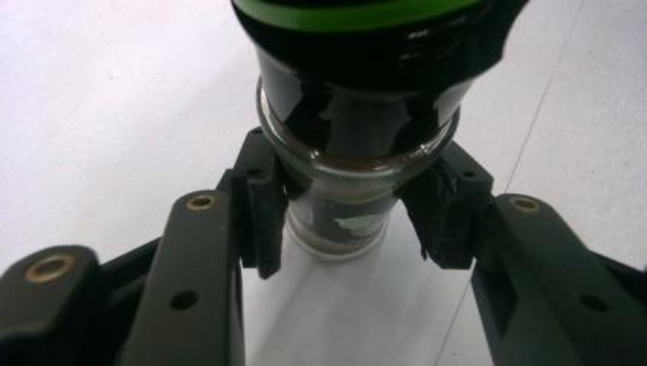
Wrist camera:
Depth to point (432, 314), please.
It's about 4.9 inches away.

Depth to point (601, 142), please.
It's about 6.2 inches away.

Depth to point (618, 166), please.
It's about 6.0 inches away.

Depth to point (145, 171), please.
It's about 5.8 inches away.

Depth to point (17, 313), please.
It's about 1.7 inches away.

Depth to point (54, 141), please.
It's about 6.0 inches away.

